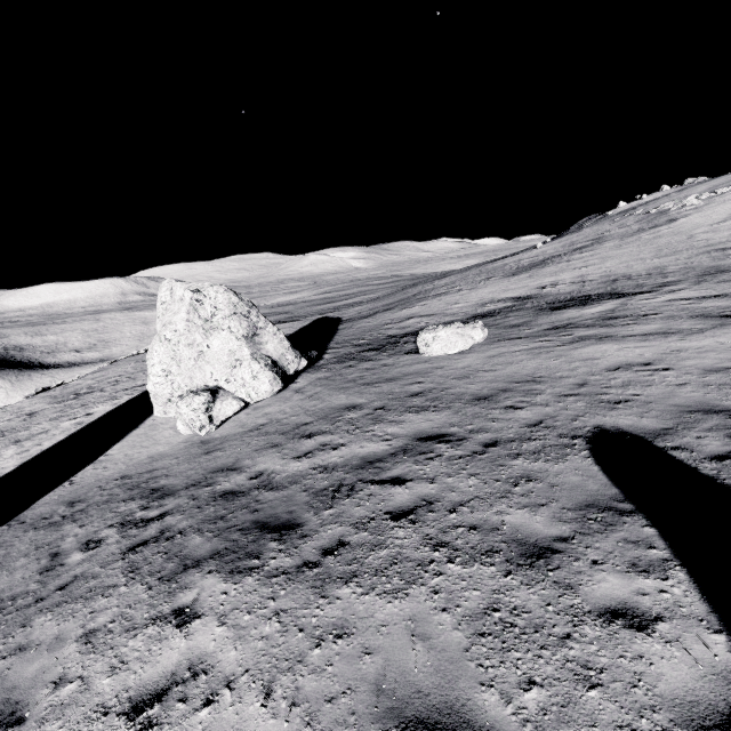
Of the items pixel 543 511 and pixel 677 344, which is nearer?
pixel 543 511

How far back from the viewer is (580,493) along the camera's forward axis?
6098 millimetres

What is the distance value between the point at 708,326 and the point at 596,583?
40.6ft

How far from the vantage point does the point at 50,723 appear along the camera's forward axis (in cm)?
454

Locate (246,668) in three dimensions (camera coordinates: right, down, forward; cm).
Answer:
(-144, 365, 440)

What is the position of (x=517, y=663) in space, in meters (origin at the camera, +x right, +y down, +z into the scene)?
(1.63, 3.17, 3.90)

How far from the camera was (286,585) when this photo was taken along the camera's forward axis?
17.9 feet

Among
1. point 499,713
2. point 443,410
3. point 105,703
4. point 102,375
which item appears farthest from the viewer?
point 102,375

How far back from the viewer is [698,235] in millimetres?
28422

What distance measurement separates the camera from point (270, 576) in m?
5.70

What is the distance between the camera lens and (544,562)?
4.99 m

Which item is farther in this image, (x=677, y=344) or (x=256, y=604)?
(x=677, y=344)

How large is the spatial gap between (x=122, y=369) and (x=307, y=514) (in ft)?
131

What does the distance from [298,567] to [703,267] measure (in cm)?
2659

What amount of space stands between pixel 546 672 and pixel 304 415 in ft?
33.3

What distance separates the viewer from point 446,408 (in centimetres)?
1041

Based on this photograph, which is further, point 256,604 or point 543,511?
point 543,511

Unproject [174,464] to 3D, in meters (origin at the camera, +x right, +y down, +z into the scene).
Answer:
(-6.42, 3.31, 12.26)

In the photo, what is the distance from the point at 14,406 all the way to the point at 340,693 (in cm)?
4576

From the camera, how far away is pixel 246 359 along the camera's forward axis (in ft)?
50.1

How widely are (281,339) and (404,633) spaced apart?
14201mm

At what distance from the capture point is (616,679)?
142 inches

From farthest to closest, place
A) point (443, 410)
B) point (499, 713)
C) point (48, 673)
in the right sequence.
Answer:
1. point (443, 410)
2. point (48, 673)
3. point (499, 713)
